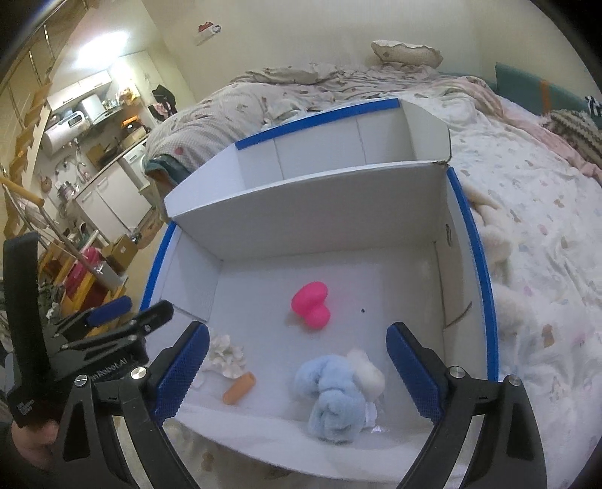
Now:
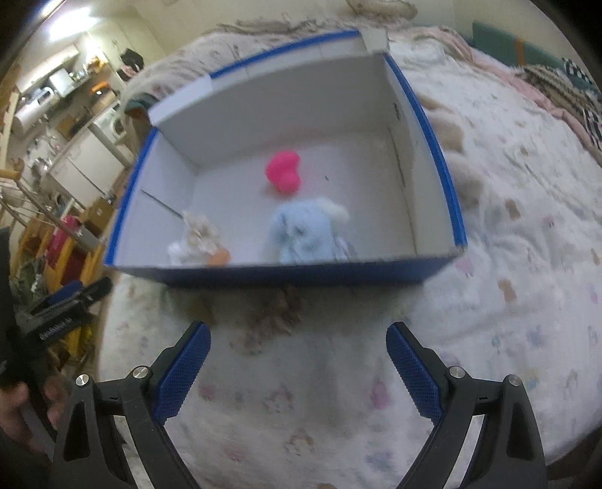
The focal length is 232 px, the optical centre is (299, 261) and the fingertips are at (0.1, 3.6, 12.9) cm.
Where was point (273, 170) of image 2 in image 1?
[303, 305]
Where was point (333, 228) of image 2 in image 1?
[366, 399]
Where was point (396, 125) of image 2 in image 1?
[445, 247]
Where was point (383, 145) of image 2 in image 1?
[427, 267]
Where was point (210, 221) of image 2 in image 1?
[234, 343]
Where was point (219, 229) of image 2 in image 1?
[244, 351]
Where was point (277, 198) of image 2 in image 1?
[305, 330]
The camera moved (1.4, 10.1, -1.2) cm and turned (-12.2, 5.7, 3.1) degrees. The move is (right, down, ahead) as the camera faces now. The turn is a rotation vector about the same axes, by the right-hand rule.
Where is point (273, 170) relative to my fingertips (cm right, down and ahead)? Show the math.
Same point in image 1: (303, 305)
Lens distortion: too large to triangulate
Estimated depth ~ 25.9 cm
Right of the camera ~ -3.1 cm
Down from the camera ~ -10.7 cm
From the fingertips = (right, down, depth) - fingertips = (-3.1, -10.7, 25.9) - (0.1, 3.6, 12.9) = (-3.2, -14.3, 13.0) cm
If I closed now, would that point be between the fingertips? no
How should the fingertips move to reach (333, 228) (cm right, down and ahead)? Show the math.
Same point in image 1: (366, 399)
Lens distortion: too large to triangulate
Estimated depth ~ 19.6 cm
Right of the camera = (x - centre x) * depth / focal length = (333 - 299) * 19.6 / 232 = 2.9 cm
Down from the camera = (y - centre y) * depth / focal length = (228 - 261) * 19.6 / 232 = -2.8 cm
From the fingertips = (right, down, depth) - fingertips = (2.9, -2.8, 19.6) - (0.1, 3.6, 12.9) = (2.8, -6.4, 6.7) cm
If I closed now, would that point be between the fingertips? no
